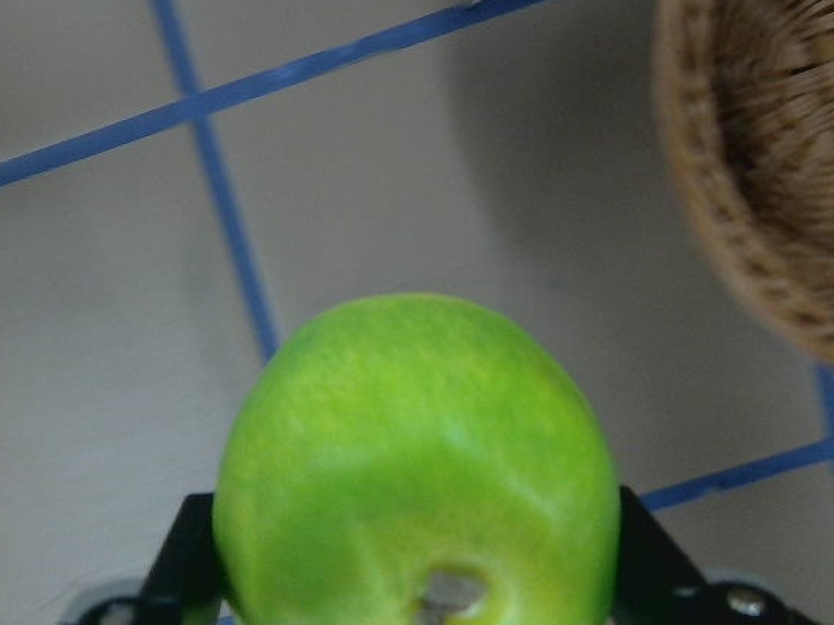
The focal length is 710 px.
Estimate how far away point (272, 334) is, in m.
0.32
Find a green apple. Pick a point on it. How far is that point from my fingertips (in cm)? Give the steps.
Where the fingertips would meet: pixel (403, 514), depth ≈ 16.0 cm
Green apple: pixel (417, 472), depth ≈ 12.3 cm
Forward = object depth − fingertip depth = 12.3 − 16.0 = -3.7 cm
Right of the fingertips ≈ 0.0 cm
Down from the fingertips ≈ -2.1 cm
Distance = √(forward² + right² + down²) = √((-3.7)² + 0.0² + (-2.1)²) = 4.3 cm
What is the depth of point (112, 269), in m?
0.31
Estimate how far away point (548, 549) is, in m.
0.12
